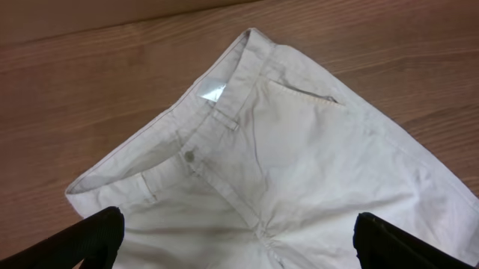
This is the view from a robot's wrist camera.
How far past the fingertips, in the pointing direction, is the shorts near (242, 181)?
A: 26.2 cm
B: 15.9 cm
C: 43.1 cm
A
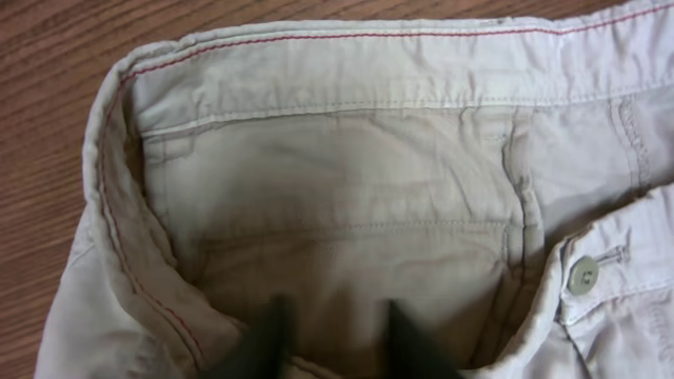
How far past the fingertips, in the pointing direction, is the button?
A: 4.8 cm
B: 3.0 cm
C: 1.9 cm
A
